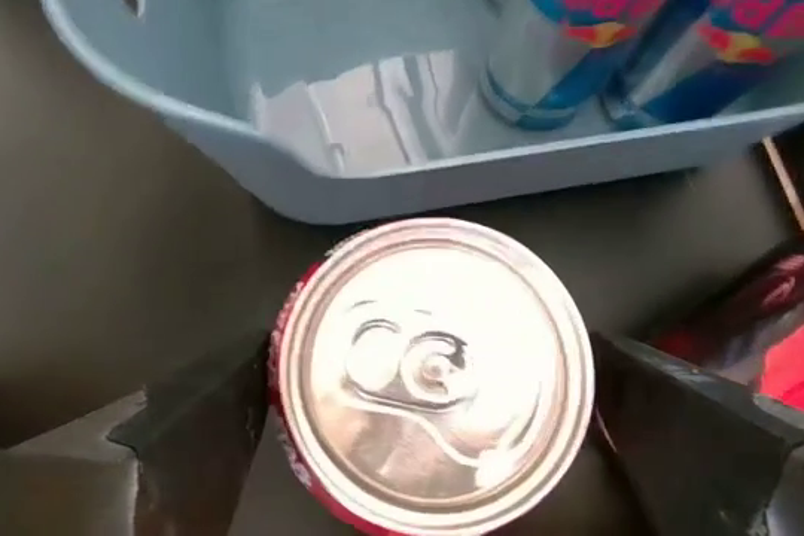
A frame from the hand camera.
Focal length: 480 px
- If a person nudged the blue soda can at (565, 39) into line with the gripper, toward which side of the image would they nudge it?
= left
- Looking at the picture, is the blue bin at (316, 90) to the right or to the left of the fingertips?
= left
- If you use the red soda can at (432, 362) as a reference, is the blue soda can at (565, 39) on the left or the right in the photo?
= right
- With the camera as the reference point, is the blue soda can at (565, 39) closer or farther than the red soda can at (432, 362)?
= farther
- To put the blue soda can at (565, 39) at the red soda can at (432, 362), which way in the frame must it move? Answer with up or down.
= down
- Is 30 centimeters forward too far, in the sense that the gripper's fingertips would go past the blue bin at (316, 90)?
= yes
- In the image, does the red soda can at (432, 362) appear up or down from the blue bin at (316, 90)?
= down
